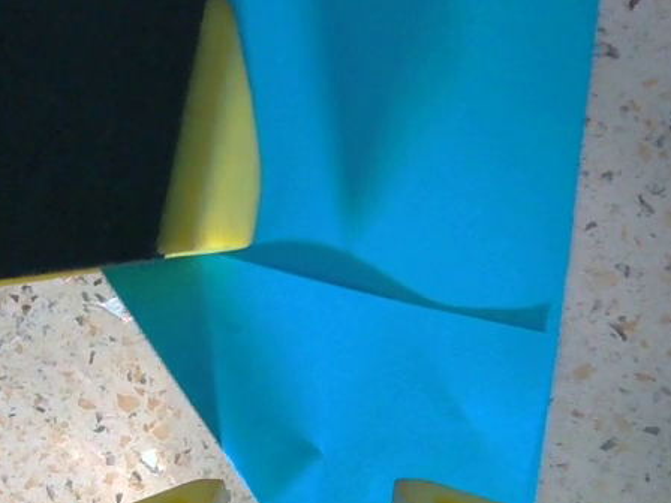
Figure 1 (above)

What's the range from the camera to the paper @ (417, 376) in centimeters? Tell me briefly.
Roughly 12 centimetres.
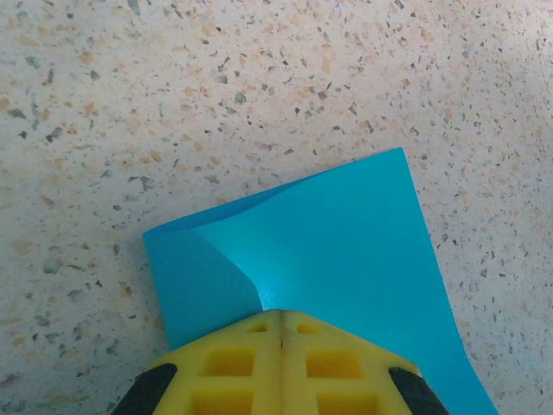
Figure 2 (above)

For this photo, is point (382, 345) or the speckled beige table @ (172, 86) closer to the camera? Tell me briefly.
The speckled beige table @ (172, 86) is closest.
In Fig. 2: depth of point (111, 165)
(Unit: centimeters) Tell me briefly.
About 8 centimetres.
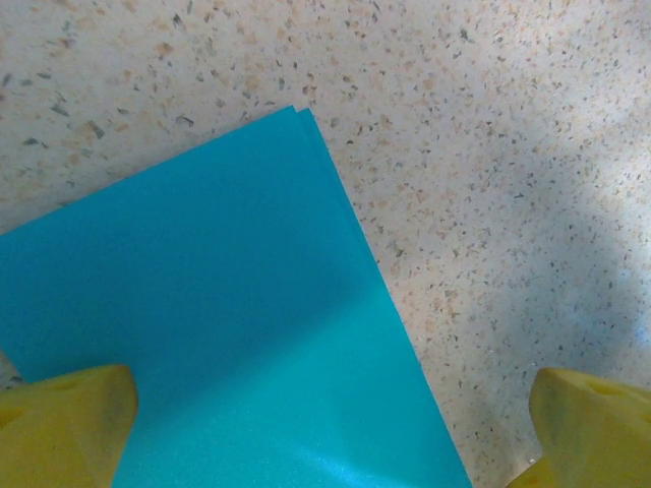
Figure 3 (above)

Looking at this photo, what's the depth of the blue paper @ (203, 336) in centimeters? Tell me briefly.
Its depth is about 11 centimetres.
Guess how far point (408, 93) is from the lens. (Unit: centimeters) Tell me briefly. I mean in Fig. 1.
Somewhere near 13 centimetres.
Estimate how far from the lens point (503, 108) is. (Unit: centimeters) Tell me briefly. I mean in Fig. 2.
I'd estimate 16 centimetres.
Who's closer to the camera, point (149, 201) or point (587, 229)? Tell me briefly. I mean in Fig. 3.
Pretty sure it's point (149, 201).
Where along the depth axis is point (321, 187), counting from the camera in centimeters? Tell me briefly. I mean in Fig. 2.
The camera is 11 centimetres from point (321, 187).
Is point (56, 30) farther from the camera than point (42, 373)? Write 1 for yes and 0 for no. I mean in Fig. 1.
0
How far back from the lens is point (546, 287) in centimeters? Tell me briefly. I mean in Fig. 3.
Approximately 18 centimetres.
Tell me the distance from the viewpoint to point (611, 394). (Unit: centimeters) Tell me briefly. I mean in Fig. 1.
It's 11 centimetres away.
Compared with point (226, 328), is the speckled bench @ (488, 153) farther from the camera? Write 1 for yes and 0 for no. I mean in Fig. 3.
1
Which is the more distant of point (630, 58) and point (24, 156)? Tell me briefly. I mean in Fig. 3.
It's point (630, 58).
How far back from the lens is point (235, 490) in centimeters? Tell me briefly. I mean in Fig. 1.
It's about 12 centimetres away.
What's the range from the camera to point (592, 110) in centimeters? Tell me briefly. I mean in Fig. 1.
It's 13 centimetres away.
